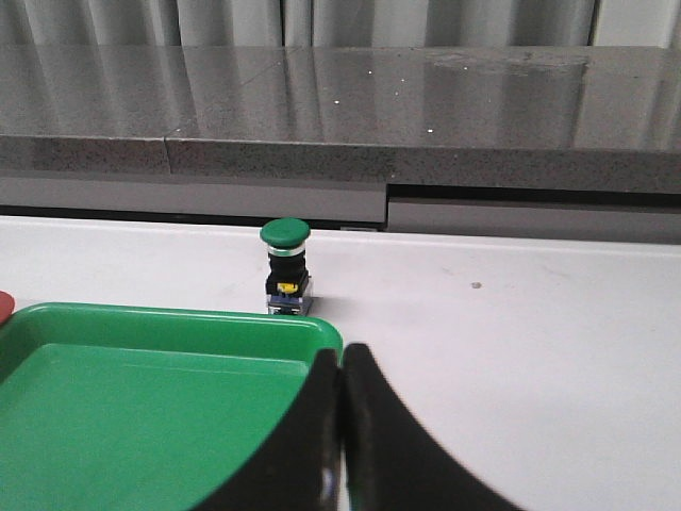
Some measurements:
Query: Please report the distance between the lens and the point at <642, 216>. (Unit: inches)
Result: 20.1 inches
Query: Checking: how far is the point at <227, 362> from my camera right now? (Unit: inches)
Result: 15.0 inches
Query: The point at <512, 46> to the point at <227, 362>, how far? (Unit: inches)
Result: 35.7 inches
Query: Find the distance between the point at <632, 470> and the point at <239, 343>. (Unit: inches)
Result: 10.1 inches
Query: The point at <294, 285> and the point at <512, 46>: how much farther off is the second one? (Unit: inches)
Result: 24.8 inches
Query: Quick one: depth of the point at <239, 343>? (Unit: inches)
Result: 15.0 inches
